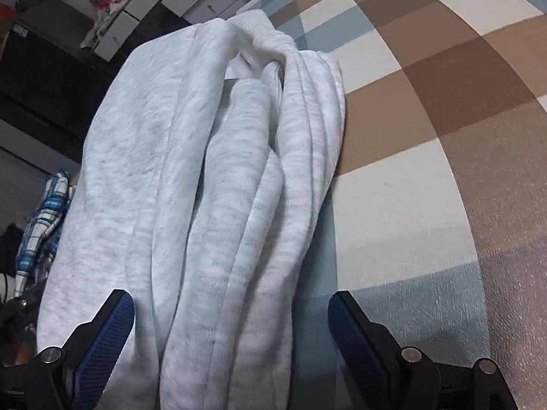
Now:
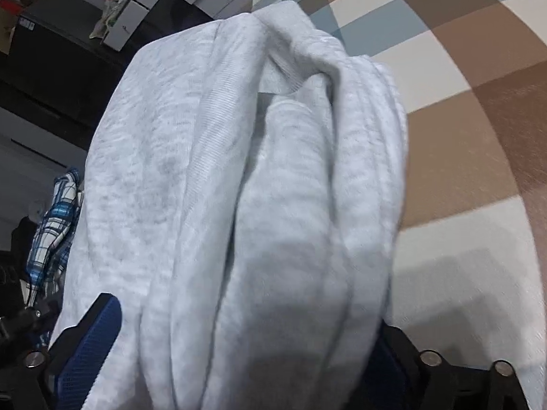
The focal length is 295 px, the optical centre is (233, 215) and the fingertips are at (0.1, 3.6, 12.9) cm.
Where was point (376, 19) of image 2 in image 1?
[335, 24]
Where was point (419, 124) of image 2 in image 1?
[359, 99]
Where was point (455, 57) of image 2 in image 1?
[392, 47]
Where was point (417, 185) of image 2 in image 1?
[353, 143]
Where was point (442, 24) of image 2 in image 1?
[386, 23]
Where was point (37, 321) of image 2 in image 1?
[22, 311]
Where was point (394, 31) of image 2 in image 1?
[348, 32]
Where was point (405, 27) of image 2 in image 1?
[357, 28]
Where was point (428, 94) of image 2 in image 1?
[368, 77]
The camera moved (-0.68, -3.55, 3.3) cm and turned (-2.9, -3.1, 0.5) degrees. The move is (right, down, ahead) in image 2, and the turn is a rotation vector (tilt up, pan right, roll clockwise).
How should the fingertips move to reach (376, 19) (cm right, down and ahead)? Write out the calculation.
Same point in image 1: (335, 24)
Lens distortion: too large to triangulate
Estimated depth: about 17.0 cm
Right of the camera: about 11.0 cm
Down from the camera: about -15.1 cm
Offset = (right, down, depth) - fingertips = (11.0, -15.1, 17.0) - (0.1, 3.6, 12.9) = (10.9, -18.7, 4.1) cm
Between the fingers? no
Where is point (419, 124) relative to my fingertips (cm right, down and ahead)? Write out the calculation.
Same point in image 1: (359, 99)
Lens distortion: large, but it mostly cancels out here
With the camera's turn undone = (359, 99) rotated by (2.9, 3.1, -0.5) degrees = (380, 77)
Disparity in y = 77 - 124 = -47 px
Pixels from centre = 77 - 215 = -138 px
Depth = (focal length * move down - pixels from centre * move ahead) / disparity = (295 * (-3.55) - (-138) * 3.3) / (-47) = (-1047.25 - (-455.4)) / (-47) = -591.85 / (-47) = 12.6 cm
Right of the camera: about 9.7 cm
Down from the camera: about -4.8 cm
Offset = (right, down, depth) - fingertips = (9.7, -4.8, 12.6) - (0.1, 3.6, 12.9) = (9.6, -8.4, -0.3) cm
Between the fingers? no
